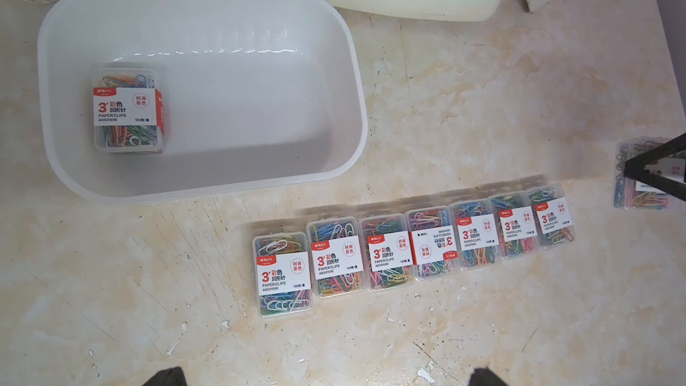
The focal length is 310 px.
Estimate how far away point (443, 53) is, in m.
0.374
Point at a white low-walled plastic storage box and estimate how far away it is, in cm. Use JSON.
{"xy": [251, 54], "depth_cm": 31.6}
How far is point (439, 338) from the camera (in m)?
0.326
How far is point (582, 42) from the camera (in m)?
0.423
